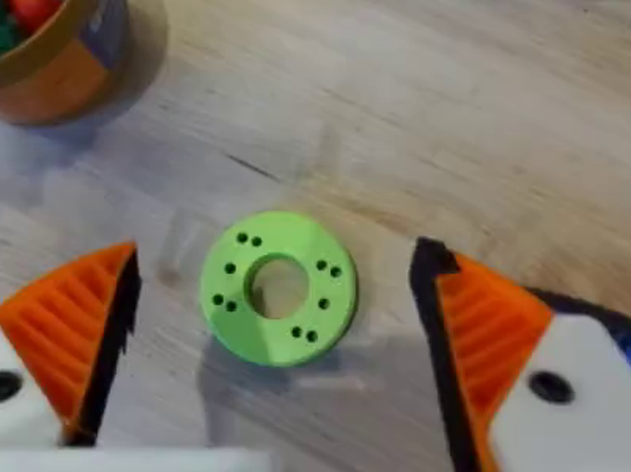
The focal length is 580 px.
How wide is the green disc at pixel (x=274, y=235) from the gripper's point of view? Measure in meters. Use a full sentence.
A grasp on the green disc at pixel (x=274, y=235) requires a jaw opening of about 0.088 meters.
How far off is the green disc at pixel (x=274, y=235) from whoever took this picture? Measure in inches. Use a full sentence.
The z-distance from the camera to the green disc at pixel (x=274, y=235) is 13.0 inches.
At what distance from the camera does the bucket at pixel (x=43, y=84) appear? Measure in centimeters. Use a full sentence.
The camera is separated from the bucket at pixel (x=43, y=84) by 32.1 centimeters.
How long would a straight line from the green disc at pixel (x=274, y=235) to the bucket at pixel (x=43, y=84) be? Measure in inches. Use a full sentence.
The 3D distance between the green disc at pixel (x=274, y=235) and the bucket at pixel (x=43, y=84) comes to 6.1 inches.
